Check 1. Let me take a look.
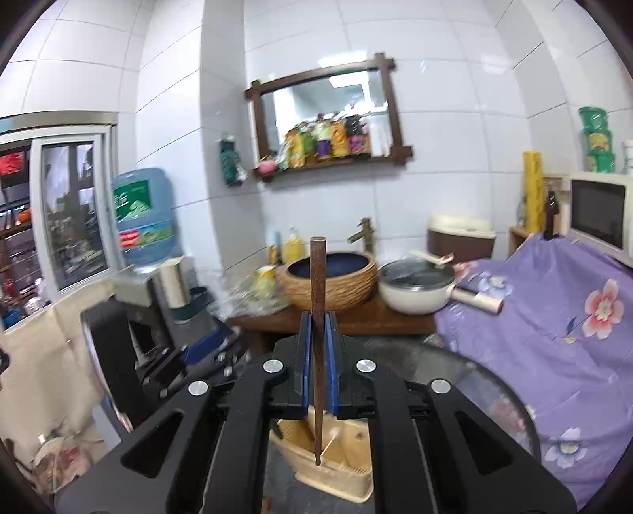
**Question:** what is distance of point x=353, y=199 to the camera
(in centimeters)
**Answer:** Approximately 113.0 centimeters.

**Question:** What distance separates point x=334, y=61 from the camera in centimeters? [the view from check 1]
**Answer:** Approximately 94.6 centimeters.

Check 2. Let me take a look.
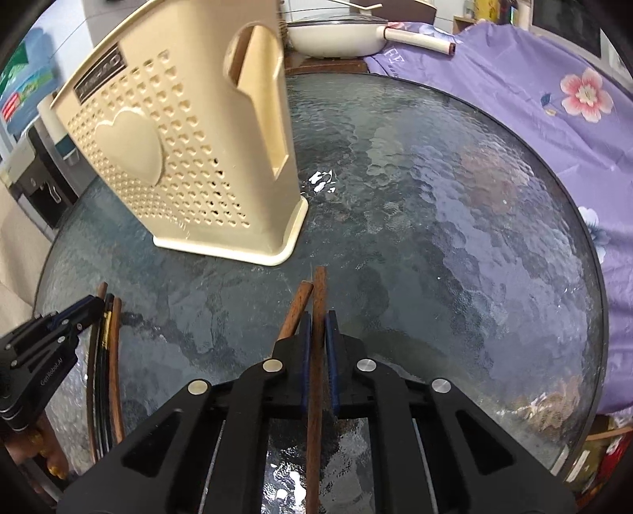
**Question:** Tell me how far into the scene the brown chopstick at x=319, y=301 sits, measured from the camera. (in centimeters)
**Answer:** Approximately 13.5 centimeters.

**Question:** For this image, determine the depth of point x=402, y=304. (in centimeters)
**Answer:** Approximately 13.5 centimeters.

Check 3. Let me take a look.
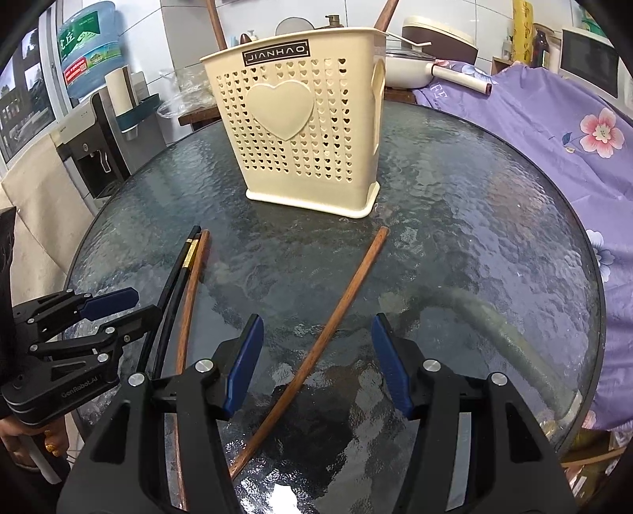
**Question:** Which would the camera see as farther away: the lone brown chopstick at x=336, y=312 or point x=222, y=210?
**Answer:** Point x=222, y=210.

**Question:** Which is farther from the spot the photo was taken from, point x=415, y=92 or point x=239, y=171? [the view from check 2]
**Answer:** Point x=415, y=92.

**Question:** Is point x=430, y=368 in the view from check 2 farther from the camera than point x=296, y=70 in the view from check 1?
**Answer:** No.

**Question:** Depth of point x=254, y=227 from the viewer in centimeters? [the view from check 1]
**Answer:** Approximately 120.0 centimeters.

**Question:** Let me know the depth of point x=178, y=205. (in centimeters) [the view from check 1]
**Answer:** Approximately 93.0 centimeters.

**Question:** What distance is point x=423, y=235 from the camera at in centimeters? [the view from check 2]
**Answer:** Approximately 16.0 centimeters.

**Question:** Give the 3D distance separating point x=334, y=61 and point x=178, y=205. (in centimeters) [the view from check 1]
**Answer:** Approximately 103.1 centimeters.

